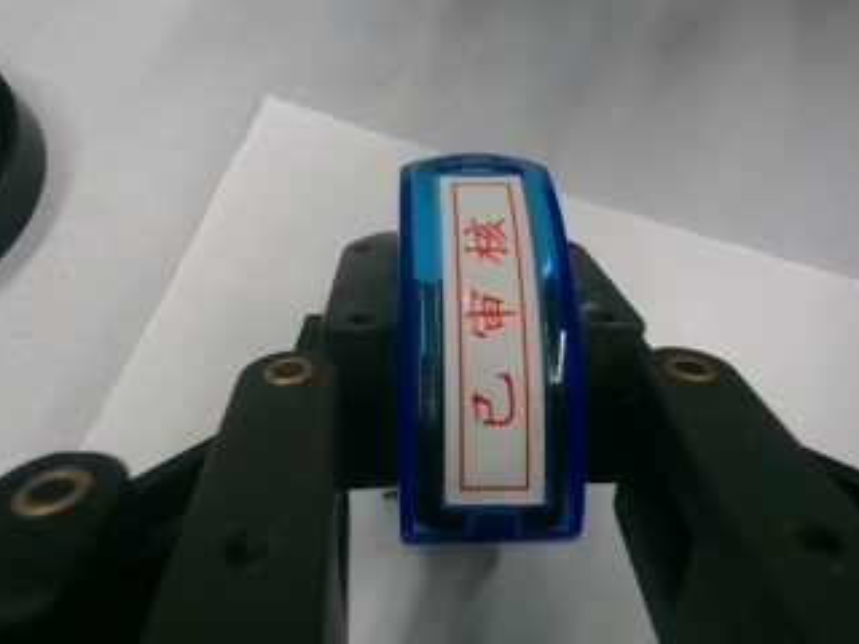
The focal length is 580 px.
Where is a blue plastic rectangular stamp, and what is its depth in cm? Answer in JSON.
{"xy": [489, 374], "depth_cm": 7.5}
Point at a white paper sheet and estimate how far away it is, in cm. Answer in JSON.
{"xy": [798, 323], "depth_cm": 12.1}
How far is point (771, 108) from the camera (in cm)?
14.2
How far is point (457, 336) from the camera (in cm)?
7.6
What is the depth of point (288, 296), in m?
0.12
